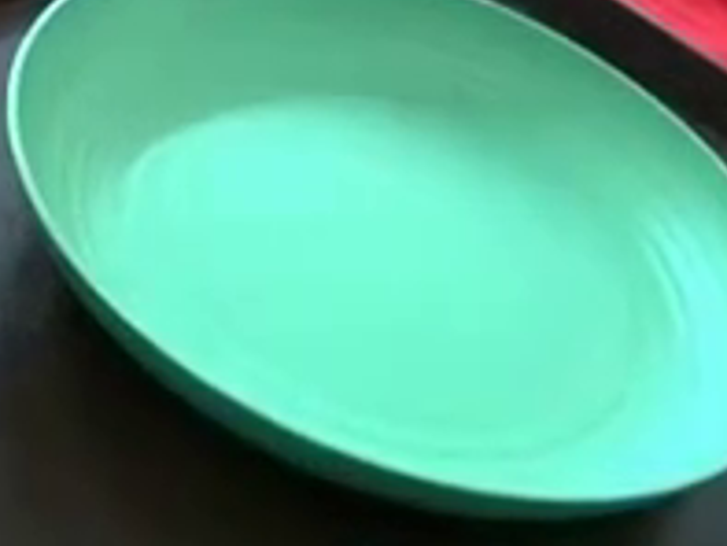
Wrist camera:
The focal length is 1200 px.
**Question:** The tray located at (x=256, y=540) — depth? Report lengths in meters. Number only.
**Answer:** 0.298

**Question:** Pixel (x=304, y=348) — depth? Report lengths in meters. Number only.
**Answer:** 0.348

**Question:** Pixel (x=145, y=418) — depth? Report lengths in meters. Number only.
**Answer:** 0.317

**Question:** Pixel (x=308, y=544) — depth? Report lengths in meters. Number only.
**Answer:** 0.302

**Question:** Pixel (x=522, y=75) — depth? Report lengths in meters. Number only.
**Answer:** 0.462

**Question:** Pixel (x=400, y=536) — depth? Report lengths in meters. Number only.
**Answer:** 0.314

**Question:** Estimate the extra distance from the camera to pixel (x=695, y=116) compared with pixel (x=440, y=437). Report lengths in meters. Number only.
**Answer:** 0.213

